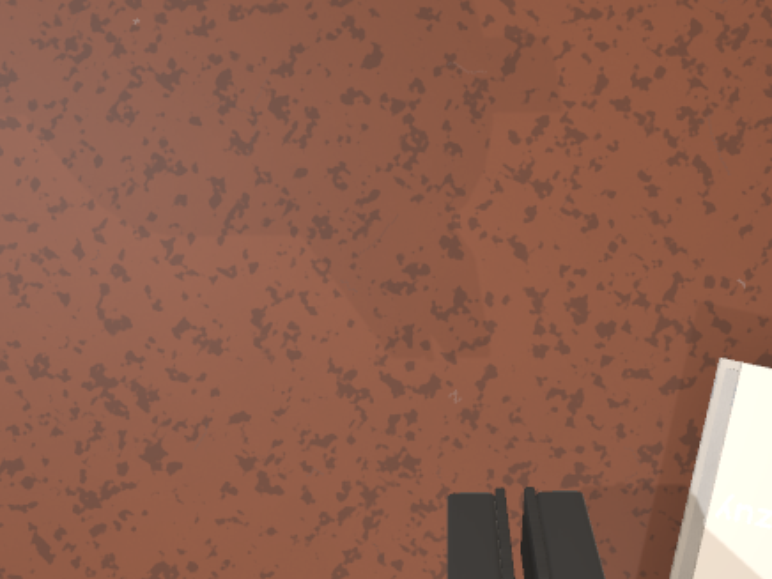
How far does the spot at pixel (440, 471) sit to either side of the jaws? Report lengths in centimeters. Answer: 1.4 left
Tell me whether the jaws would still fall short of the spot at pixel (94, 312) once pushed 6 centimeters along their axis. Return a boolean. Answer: false
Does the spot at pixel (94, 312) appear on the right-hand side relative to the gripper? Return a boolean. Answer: false
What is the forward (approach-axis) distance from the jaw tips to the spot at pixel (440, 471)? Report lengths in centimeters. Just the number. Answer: 2.7
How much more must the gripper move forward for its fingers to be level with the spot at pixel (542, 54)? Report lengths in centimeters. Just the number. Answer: 7.2
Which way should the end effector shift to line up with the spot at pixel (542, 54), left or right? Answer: right
